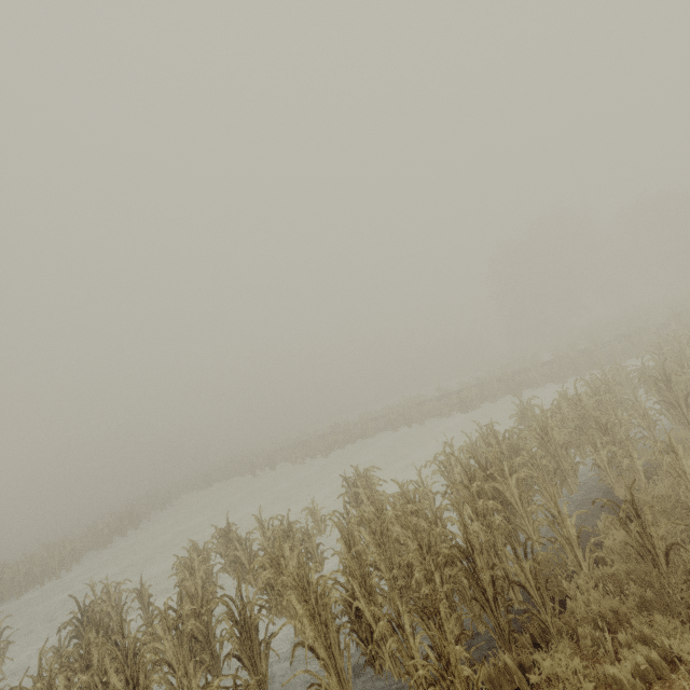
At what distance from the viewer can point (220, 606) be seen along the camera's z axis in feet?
30.8

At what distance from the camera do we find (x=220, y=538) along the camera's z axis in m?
10.3

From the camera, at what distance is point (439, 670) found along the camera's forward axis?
342cm

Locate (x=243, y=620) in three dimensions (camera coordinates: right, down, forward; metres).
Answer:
(-1.63, 4.41, 5.52)

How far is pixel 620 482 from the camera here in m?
6.73

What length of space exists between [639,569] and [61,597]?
74.4ft

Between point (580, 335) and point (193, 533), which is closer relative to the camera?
point (193, 533)

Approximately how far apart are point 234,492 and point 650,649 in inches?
1128

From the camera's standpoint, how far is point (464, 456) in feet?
31.9

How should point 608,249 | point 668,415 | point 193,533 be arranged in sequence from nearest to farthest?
point 668,415 < point 193,533 < point 608,249

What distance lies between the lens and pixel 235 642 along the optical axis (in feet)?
17.2

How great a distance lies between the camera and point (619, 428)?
7523 mm

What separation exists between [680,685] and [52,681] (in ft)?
27.2

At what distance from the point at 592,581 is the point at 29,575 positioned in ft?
93.2

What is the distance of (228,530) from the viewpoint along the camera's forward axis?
10.6 metres

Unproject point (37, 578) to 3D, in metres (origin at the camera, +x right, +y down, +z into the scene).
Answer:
(-18.68, 14.17, 20.94)

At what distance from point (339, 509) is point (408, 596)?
361 inches

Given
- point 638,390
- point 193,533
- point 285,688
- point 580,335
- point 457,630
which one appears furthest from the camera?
point 580,335

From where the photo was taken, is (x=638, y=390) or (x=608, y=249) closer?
(x=638, y=390)

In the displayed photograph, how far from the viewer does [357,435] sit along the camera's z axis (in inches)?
1150
